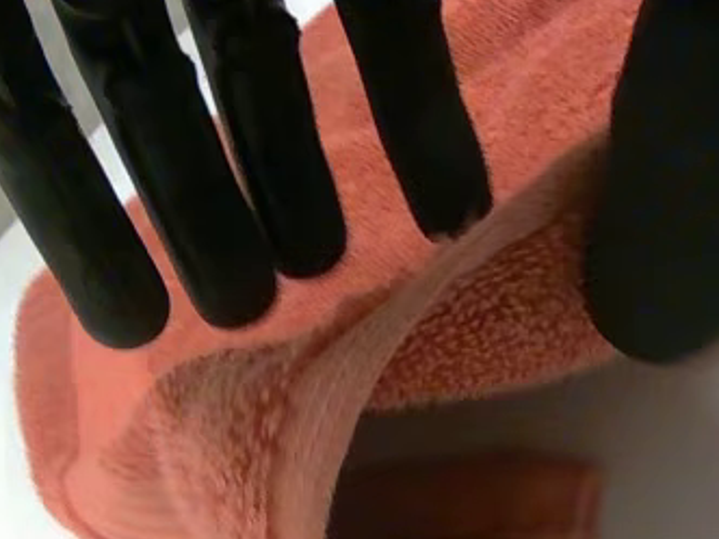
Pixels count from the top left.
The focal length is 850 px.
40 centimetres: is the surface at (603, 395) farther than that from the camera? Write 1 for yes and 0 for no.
0
